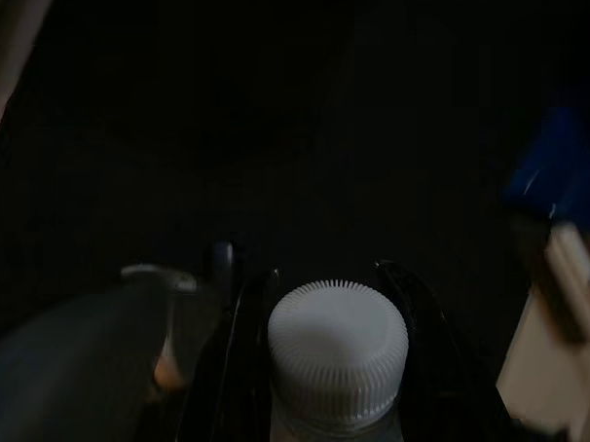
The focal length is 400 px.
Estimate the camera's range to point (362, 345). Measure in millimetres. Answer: Around 69 millimetres.
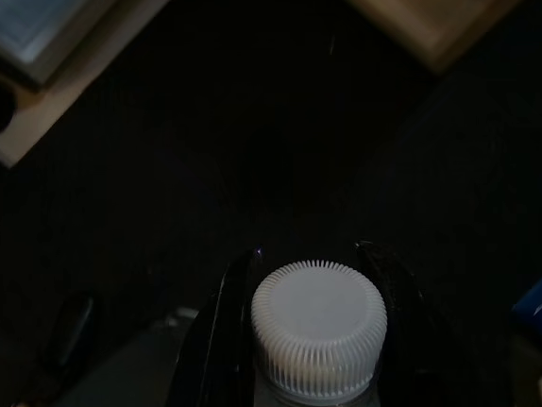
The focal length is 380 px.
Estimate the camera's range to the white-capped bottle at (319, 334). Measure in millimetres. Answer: Around 69 millimetres.
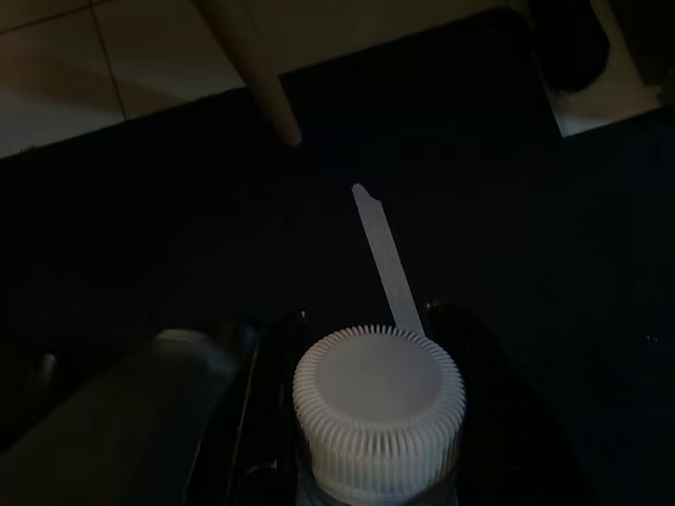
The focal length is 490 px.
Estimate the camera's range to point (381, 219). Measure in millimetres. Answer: Around 635 millimetres.
